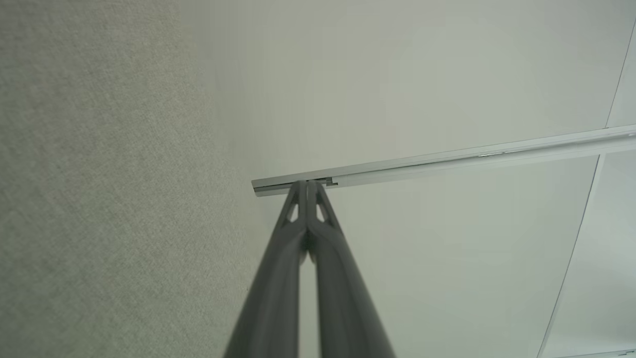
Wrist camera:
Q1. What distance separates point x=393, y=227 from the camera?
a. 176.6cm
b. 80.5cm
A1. b.

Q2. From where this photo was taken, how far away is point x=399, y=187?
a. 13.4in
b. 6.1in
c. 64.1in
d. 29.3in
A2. d.

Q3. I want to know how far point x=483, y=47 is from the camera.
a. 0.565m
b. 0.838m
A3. a.

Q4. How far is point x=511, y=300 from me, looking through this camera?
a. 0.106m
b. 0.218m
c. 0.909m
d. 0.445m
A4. c.

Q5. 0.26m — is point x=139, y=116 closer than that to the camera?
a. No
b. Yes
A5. b.

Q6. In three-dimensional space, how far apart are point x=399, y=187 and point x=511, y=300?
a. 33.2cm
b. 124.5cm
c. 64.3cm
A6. c.

